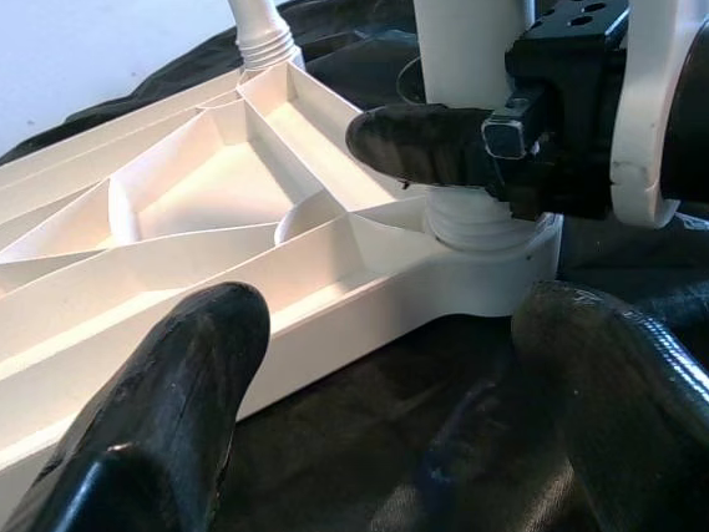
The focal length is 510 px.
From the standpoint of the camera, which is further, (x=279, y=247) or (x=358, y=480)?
(x=279, y=247)

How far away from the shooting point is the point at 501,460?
16.6cm

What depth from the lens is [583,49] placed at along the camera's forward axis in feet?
0.423

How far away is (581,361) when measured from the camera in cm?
7.9

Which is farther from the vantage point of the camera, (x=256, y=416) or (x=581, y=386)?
(x=256, y=416)

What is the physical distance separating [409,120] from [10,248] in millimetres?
255

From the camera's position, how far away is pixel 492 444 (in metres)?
0.171

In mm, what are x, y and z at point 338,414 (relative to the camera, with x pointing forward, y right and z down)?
(196, -6, 57)

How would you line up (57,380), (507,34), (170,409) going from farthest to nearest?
(57,380), (507,34), (170,409)

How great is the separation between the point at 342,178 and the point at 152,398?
0.878 feet

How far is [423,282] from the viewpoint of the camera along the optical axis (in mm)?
212

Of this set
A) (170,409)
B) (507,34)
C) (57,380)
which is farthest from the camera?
(57,380)

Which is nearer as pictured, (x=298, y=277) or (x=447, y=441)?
(x=447, y=441)

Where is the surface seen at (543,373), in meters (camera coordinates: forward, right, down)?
(0.092, 0.034, 0.019)

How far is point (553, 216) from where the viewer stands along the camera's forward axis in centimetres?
20.5

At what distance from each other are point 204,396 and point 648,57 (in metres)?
0.121

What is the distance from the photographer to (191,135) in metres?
0.390

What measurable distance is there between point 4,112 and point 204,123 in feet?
1.061

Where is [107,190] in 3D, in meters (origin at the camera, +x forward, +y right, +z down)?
(0.336, -0.164, -0.050)

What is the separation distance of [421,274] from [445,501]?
0.284 ft

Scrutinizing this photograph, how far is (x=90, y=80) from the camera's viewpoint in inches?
24.30

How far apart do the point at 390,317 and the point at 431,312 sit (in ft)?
0.066

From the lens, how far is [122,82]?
0.643 meters
